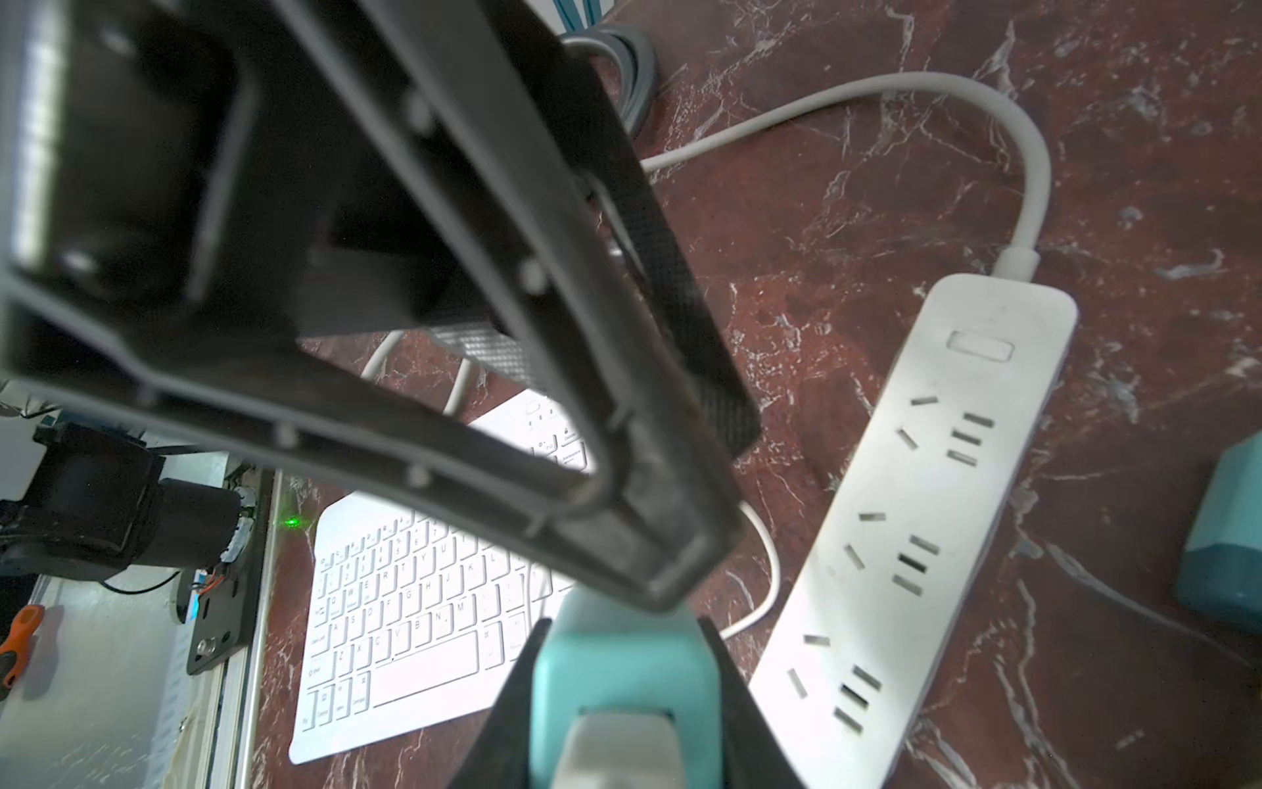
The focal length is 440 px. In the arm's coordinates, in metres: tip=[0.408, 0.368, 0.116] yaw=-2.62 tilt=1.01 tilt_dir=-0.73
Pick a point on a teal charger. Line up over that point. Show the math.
Teal charger: pixel (613, 672)
Going straight down, the gripper lands at: (733, 637)
Error right in the picture ≈ 0.015 m (measured parallel to the ground, though from here the point appears left of the landing spot)
Error up in the picture ≈ -0.003 m
Picture right, in the arm's axes = (cos(yaw), sin(yaw)) = (cos(-2.62), sin(-2.62)) = (-0.867, -0.498)
Picture up, in the arm's axes = (-sin(yaw), cos(yaw)) = (0.498, -0.867)
Move = error right × picture right + error up × picture up = 0.015 × (-0.867, -0.498) + (-0.003) × (0.498, -0.867) = (-0.014, -0.005) m
Target = tip + move = (0.408, 0.368) + (-0.014, -0.005) = (0.394, 0.363) m
Length of the move = √((-0.014)² + (-0.005)²) = 0.015 m
Lined up already (within 0.02 m)? 0.015 < 0.02, so yes
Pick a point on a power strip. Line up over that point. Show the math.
Power strip: pixel (908, 518)
Going straight down, the gripper lands at: (733, 637)
Error right in the picture ≈ 0.066 m
Error up in the picture ≈ 0.032 m
Picture right, in the arm's axes = (cos(yaw), sin(yaw)) = (cos(-2.62), sin(-2.62)) = (-0.867, -0.498)
Picture up, in the arm's axes = (-sin(yaw), cos(yaw)) = (0.498, -0.867)
Move = error right × picture right + error up × picture up = 0.066 × (-0.867, -0.498) + 0.032 × (0.498, -0.867) = (-0.041, -0.061) m
Target = tip + move = (0.408, 0.368) + (-0.041, -0.061) = (0.367, 0.307) m
Length of the move = √((-0.041)² + (-0.061)²) = 0.073 m
Lined up already (within 0.02 m)? 0.073 ≥ 0.02, so no
